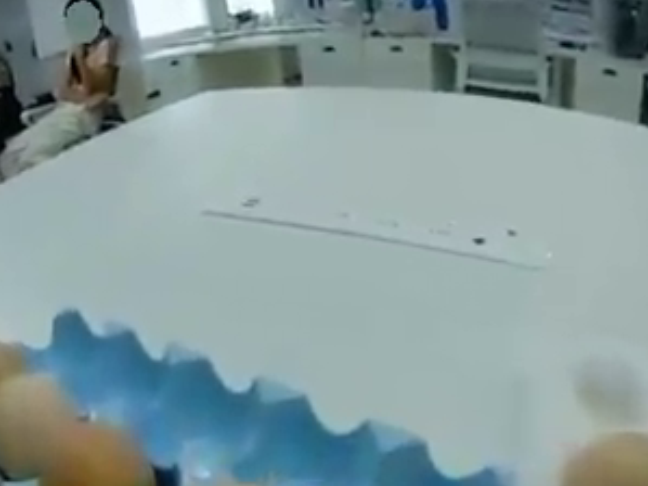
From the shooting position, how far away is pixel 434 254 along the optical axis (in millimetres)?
319

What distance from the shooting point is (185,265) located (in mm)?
324

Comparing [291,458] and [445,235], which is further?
[445,235]

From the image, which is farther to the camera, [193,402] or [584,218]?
[584,218]

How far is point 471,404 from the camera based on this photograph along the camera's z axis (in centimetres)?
19.9

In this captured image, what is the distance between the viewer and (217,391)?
0.180 meters

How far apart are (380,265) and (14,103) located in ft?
8.119

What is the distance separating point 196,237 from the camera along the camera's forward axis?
0.363 metres

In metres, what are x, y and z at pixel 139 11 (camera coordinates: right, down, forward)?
(-2.092, -2.906, 4.744)

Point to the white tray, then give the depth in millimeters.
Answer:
(603,395), 163 millimeters

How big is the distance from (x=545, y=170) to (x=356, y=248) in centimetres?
27.9

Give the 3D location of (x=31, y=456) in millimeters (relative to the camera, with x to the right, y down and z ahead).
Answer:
(-103, 77, 126)

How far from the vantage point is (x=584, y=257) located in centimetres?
30.8

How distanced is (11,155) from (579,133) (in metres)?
2.174

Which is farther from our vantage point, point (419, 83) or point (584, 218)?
point (419, 83)

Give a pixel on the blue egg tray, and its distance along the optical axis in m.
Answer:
(274, 415), 0.162 m

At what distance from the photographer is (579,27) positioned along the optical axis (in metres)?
5.671

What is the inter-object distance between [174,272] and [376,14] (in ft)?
18.283

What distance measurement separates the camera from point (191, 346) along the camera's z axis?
244mm
